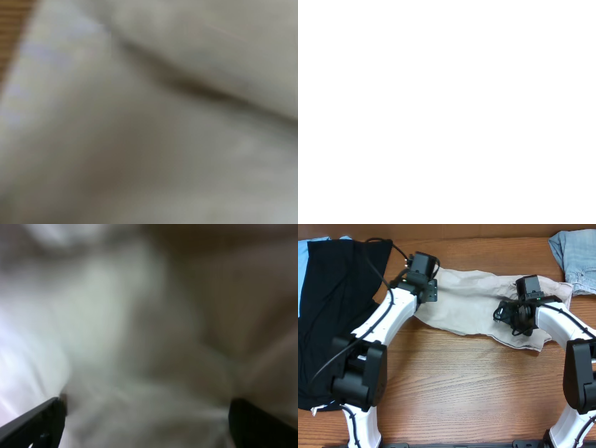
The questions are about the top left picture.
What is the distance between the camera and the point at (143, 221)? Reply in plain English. The distance from the camera to the point at (143, 221) comes out to 17.7 centimetres.
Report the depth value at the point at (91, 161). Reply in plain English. The z-distance from the camera to the point at (91, 161) is 17.9 centimetres.
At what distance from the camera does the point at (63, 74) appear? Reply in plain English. The depth of the point at (63, 74) is 18.4 centimetres.
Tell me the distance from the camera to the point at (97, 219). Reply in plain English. In this image, the depth of the point at (97, 219) is roughly 17.7 centimetres.
